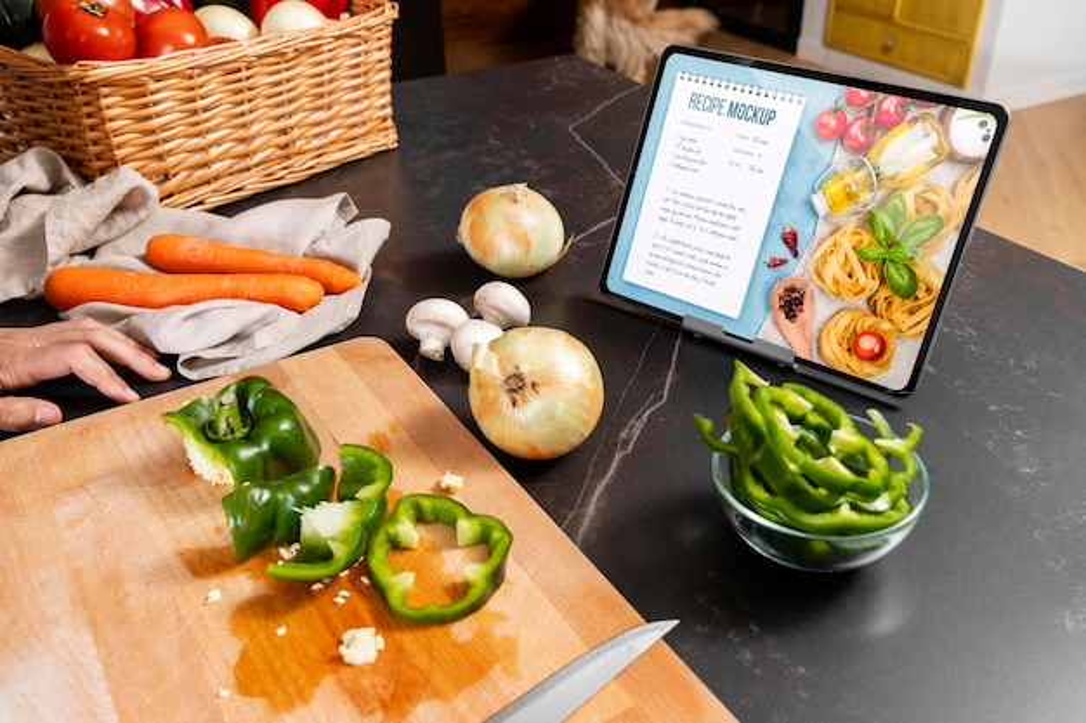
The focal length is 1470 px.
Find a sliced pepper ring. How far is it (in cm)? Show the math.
Pixel: (410, 538)
Edges: (366, 559), (509, 550)
Span in pixels = √((509 − 366)² + (559 − 550)²) = 143 px
True span ≈ 8.5 cm
Depth = focal length × true span / span in pixels = 1470 × 8.5 / 143 = 87.4 cm
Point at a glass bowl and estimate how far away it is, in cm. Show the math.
Pixel: (816, 543)
Edges: (729, 522), (911, 531)
Span in pixels = √((911 − 729)² + (531 − 522)²) = 182 px
True span ≈ 10.3 cm
Depth = focal length × true span / span in pixels = 1470 × 10.3 / 182 = 83.2 cm
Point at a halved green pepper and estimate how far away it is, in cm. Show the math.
Pixel: (245, 434)
Edges: (163, 418), (320, 442)
Span in pixels = √((320 − 163)² + (442 − 418)²) = 159 px
True span ≈ 10.1 cm
Depth = focal length × true span / span in pixels = 1470 × 10.1 / 159 = 93.4 cm
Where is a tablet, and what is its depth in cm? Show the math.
Pixel: (800, 214)
Edges: (627, 189), (967, 234)
Span in pixels = √((967 − 627)² + (234 − 189)²) = 343 px
True span ≈ 23.1 cm
Depth = focal length × true span / span in pixels = 1470 × 23.1 / 343 = 99.0 cm
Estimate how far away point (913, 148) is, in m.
0.944
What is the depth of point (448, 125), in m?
1.520
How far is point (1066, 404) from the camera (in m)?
0.977
